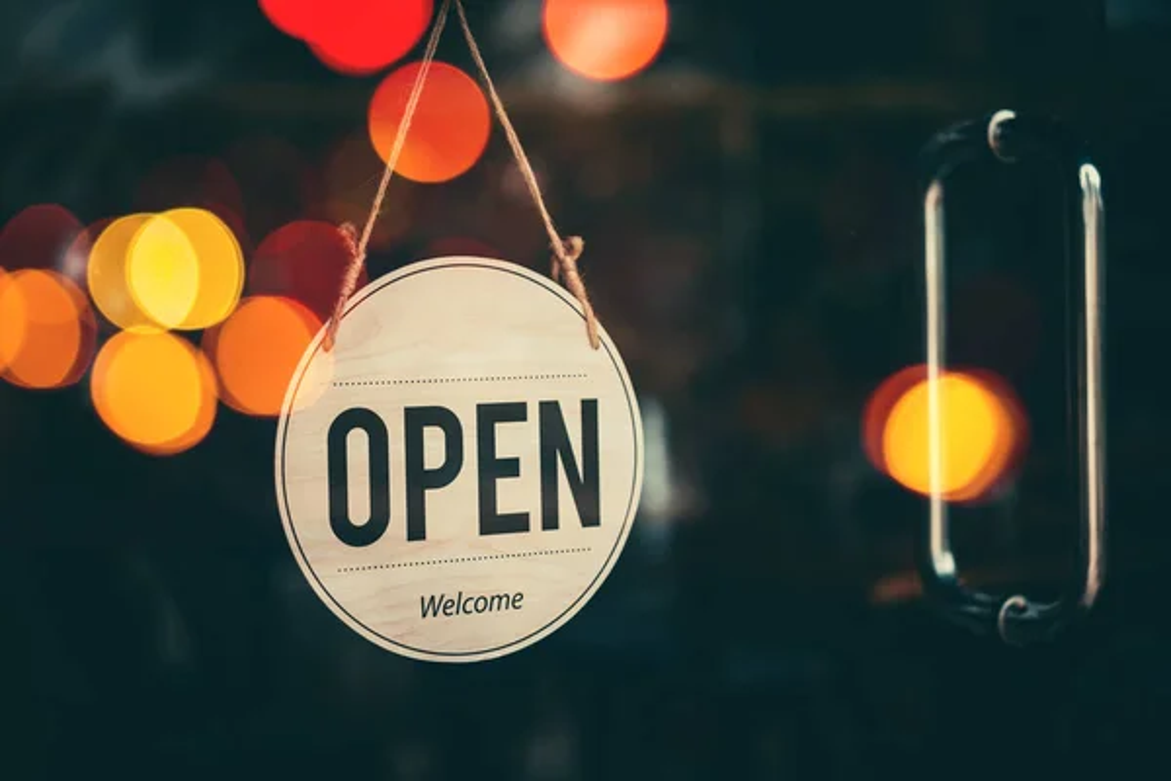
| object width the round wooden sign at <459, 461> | 20.3 centimeters |
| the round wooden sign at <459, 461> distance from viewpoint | 113.2 centimeters |
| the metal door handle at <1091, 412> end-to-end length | 29.5 centimeters |
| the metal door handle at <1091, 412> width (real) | 9.5 centimeters |
